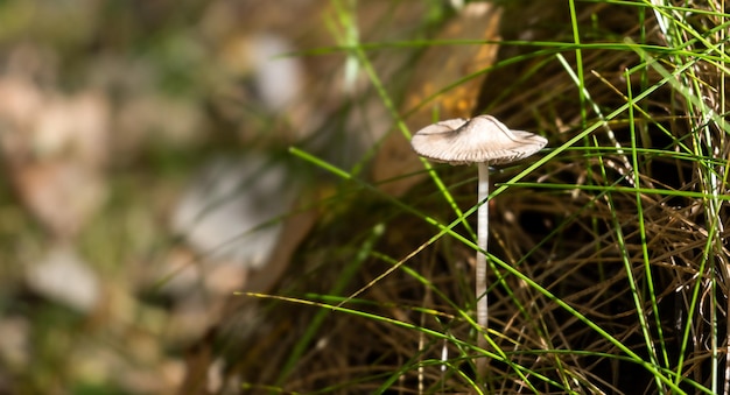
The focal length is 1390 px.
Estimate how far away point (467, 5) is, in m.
0.444
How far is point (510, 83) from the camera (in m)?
0.418
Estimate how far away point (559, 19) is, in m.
0.408
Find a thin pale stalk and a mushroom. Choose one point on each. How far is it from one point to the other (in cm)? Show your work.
Thin pale stalk: at (483, 263), depth ≈ 34.2 cm
Mushroom: at (481, 153), depth ≈ 31.8 cm
Offset in the image plane ≈ 2.7 cm
Depth offset = 34.2 - 31.8 = 2.4 cm
Straight-line distance = √(offset in the image plane² + depth offset²) = √(2.7² + 2.4²) = 3.6 cm
